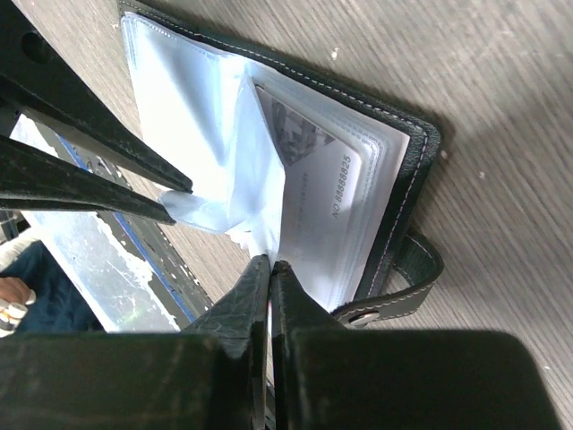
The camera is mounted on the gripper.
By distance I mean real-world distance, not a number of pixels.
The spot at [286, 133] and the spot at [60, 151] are 11.6 inches apart.
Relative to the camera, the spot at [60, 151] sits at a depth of 13.7 inches.
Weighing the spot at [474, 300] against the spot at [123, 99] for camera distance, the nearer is the spot at [474, 300].
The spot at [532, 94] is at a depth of 3.6 inches.
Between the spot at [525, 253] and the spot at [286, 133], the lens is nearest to the spot at [525, 253].
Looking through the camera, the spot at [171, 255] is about 12.0 inches away.
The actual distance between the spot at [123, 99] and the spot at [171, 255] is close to 5.0 inches.
